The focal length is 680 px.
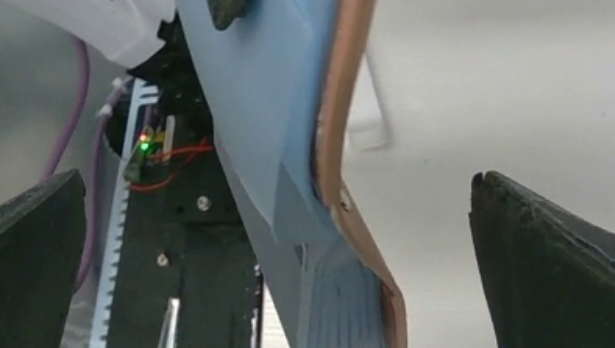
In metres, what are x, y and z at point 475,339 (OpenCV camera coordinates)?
(0.112, 0.109, 0.467)

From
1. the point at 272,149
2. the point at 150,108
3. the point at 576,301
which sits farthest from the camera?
the point at 150,108

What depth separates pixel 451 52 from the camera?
0.551 m

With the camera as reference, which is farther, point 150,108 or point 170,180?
point 150,108

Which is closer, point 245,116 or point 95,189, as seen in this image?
point 245,116

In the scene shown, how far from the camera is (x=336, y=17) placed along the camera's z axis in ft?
0.338

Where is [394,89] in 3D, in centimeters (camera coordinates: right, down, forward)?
(7.0, -6.9, 54.7)

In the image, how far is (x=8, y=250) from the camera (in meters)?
0.108

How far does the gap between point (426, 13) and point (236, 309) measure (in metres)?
0.289

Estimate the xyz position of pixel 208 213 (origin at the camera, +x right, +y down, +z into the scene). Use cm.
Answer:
(-7.7, 2.9, 52.5)

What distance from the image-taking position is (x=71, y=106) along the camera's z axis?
59.8 centimetres

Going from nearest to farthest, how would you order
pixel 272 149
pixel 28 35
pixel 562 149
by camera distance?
1. pixel 272 149
2. pixel 562 149
3. pixel 28 35

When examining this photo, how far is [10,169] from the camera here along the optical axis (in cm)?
58.4

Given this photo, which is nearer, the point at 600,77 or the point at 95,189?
the point at 600,77

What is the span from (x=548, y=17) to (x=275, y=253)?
0.461 meters

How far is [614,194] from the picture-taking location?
0.485m

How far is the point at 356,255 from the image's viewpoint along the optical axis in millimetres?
150

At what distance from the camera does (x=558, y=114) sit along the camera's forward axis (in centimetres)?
51.5

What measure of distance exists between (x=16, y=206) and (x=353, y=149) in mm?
421

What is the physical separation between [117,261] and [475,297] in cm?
26.8

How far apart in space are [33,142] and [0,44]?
126 mm

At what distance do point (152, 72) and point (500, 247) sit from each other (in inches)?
13.79

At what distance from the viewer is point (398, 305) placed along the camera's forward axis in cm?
17.2
